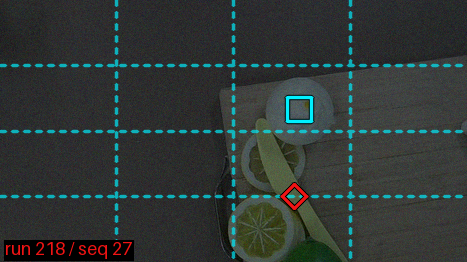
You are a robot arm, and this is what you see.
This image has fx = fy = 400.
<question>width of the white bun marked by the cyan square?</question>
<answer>5.8 cm</answer>
